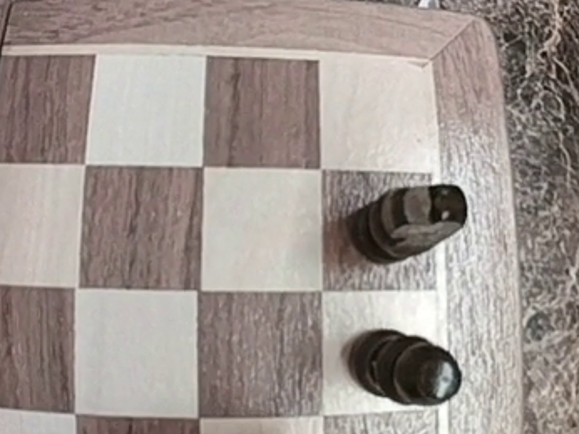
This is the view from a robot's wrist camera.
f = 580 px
The distance between the camera and the surface at (397, 429) comes out to 0.14 m.
The z-distance from the camera to the surface at (400, 19) is 0.16 m.
Relative to the camera, the surface at (149, 312) sits at a depth of 0.13 m.
Relative to the camera, the surface at (223, 148) sits at a depth of 0.14 m.
